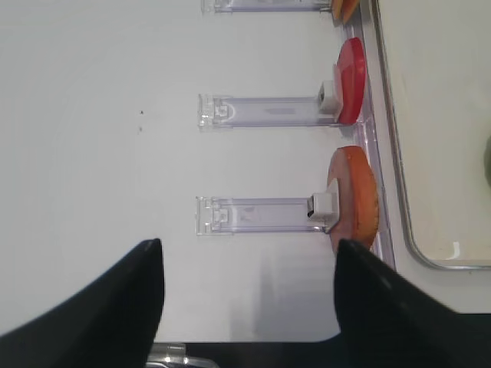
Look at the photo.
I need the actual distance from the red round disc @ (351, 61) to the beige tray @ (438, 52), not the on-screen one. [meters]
0.157 meters
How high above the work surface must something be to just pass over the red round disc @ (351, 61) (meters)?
0.083 meters
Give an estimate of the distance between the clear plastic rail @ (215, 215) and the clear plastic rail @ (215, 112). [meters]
0.113 meters
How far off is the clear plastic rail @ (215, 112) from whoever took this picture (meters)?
0.405 meters
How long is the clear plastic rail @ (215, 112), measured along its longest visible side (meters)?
0.131 meters
